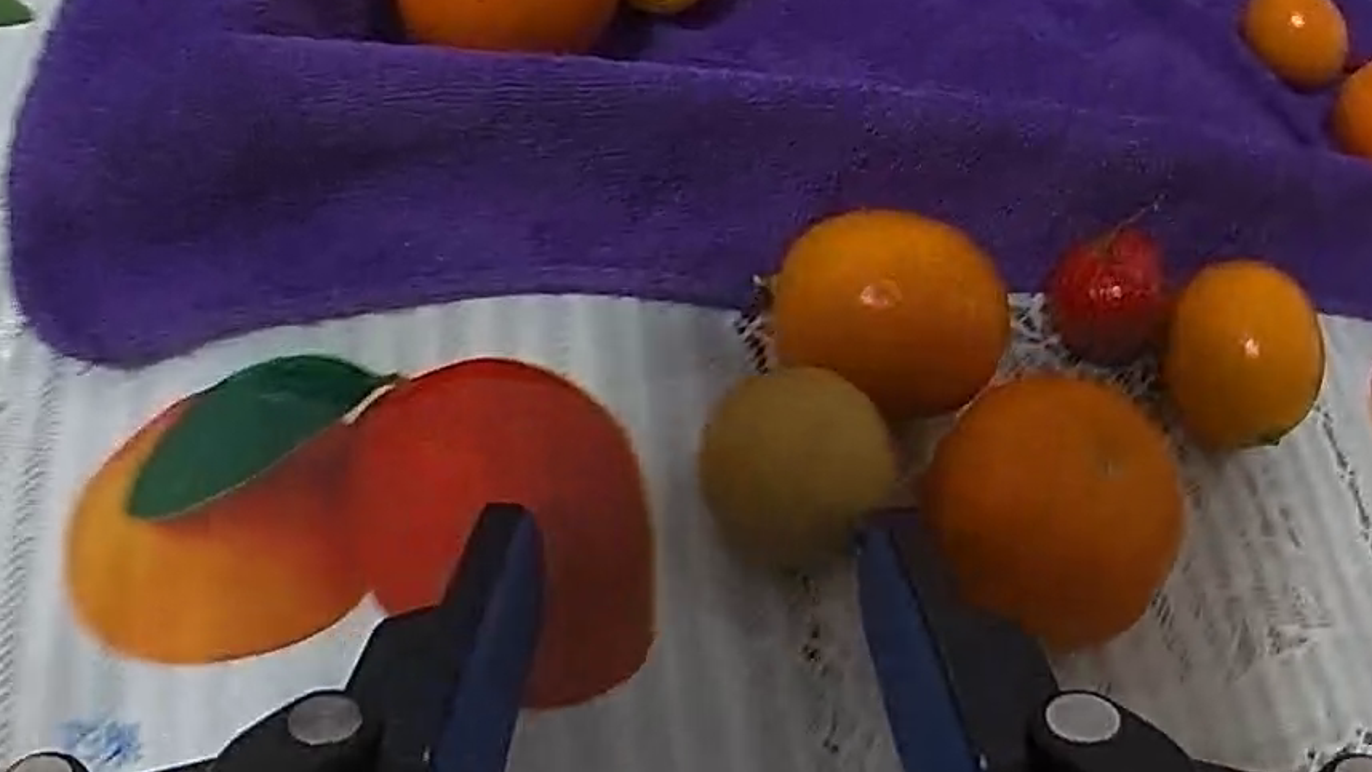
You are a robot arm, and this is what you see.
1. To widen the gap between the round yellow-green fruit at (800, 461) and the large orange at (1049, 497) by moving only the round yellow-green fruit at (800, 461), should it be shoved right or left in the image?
left
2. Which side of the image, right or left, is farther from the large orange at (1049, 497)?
left
